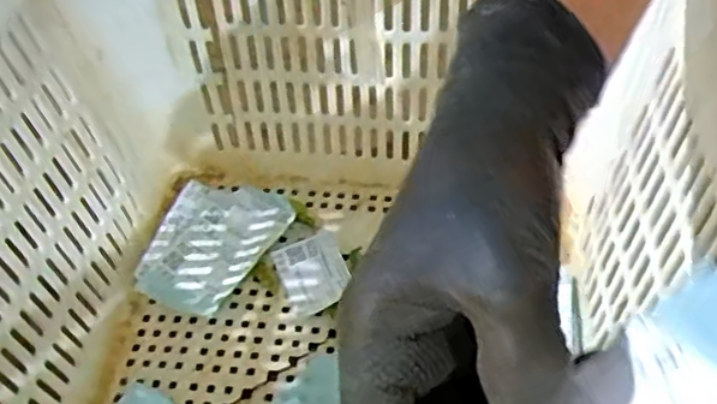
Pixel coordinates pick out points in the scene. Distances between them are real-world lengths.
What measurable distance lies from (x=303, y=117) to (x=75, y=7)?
197 millimetres

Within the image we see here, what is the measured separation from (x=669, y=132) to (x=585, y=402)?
24.5 cm

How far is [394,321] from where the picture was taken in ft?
0.658

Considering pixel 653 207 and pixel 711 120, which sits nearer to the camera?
pixel 711 120

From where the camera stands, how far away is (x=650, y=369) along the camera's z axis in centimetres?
19.4

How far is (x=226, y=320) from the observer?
1.854 ft

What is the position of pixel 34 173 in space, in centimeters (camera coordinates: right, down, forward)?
(-21.0, -1.8, 47.7)

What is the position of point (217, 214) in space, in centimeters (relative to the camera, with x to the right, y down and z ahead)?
(-11.8, 1.1, 62.1)

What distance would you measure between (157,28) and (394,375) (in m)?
0.437

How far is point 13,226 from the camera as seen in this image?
466 mm

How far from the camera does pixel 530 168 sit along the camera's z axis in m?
0.210

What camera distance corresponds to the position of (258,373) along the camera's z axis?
1.768ft

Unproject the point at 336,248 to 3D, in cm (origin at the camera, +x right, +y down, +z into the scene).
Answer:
(-1.7, 3.7, 59.7)

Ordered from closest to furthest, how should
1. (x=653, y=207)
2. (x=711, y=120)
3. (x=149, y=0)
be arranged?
(x=711, y=120)
(x=653, y=207)
(x=149, y=0)

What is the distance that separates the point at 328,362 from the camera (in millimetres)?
542

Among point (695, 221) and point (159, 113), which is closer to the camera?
point (695, 221)

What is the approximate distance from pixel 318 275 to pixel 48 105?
0.234 m

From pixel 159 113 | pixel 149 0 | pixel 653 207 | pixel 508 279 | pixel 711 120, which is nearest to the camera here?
pixel 508 279

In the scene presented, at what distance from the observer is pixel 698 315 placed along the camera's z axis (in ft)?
0.655

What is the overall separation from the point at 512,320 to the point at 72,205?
41.8cm

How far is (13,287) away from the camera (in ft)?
1.539

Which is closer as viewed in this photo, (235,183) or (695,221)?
(695,221)

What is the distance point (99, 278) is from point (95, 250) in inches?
0.85
